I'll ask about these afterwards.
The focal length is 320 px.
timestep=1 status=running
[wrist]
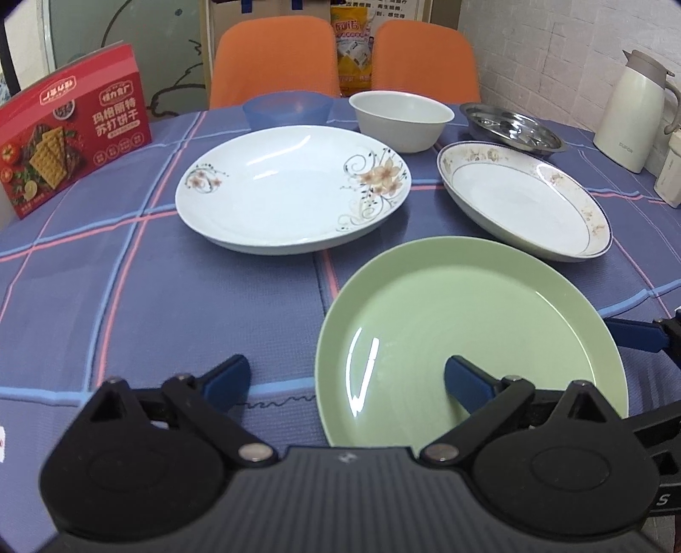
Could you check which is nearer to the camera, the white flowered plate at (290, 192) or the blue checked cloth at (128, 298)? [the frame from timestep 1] the blue checked cloth
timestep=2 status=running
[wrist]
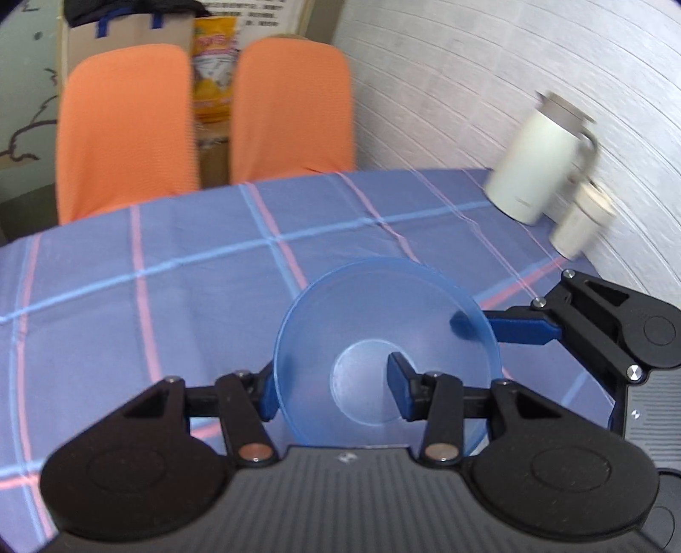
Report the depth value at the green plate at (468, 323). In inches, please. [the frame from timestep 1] 6.8 inches
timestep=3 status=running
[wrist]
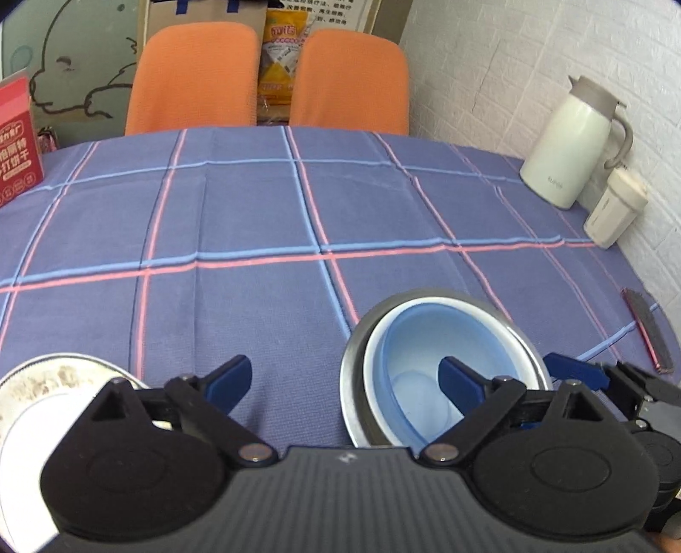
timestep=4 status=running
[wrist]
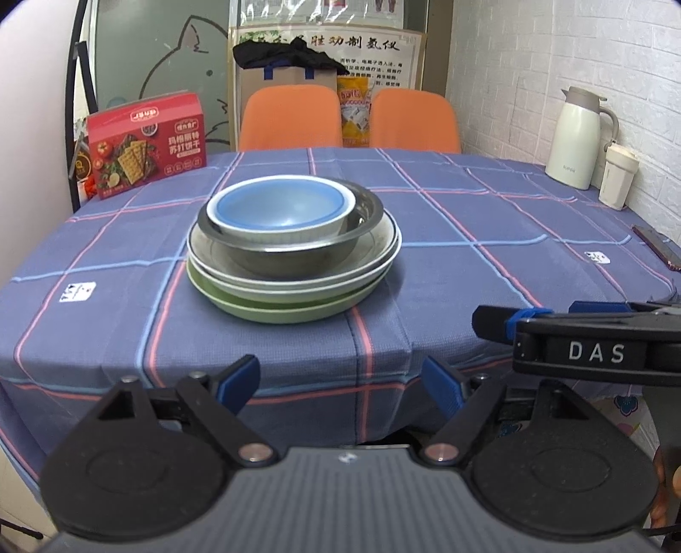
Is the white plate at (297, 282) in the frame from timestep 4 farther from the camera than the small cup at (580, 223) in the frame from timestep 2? no
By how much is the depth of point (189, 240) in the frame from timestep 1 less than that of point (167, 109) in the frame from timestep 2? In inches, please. 12.8 inches
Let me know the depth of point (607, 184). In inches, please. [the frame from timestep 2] 17.6 inches
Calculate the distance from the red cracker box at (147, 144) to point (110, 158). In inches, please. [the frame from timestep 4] 2.9 inches
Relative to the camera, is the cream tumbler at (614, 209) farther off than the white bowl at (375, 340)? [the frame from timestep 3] yes
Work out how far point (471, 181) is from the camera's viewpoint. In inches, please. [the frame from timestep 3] 17.6 inches
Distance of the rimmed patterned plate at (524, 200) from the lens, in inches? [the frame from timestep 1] 10.5 inches
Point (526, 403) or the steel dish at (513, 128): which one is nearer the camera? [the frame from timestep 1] point (526, 403)
